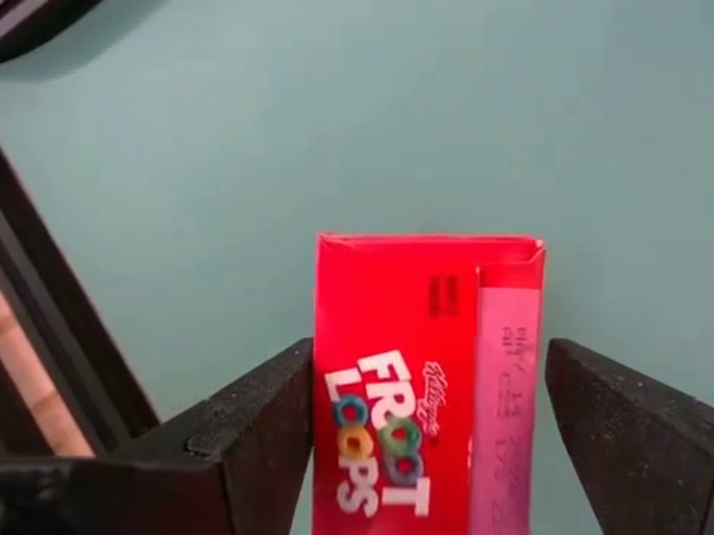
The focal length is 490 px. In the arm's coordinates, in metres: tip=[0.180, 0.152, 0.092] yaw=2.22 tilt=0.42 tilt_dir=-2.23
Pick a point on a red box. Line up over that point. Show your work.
Red box: pixel (425, 381)
Going straight down, the gripper lands at: (436, 358)
Gap right in the picture ≈ -0.001 m
Gap up in the picture ≈ -0.002 m
Picture right, in the arm's axes = (cos(yaw), sin(yaw)) = (cos(2.22), sin(2.22)) = (-0.605, 0.797)
Picture up, in the arm's axes = (-sin(yaw), cos(yaw)) = (-0.797, -0.605)
Move = gap right · picture right + gap up · picture up = -0.001 · (-0.605, 0.797) + (-0.002) · (-0.797, -0.605) = (0.002, 0.000) m
New position = tip + move = (0.180, 0.152) + (0.002, 0.000) = (0.182, 0.152) m
Length of the move = √(0.002² + 0.000²) = 0.002 m
Already lined up (within 0.02 m)? 0.002 < 0.02, so yes
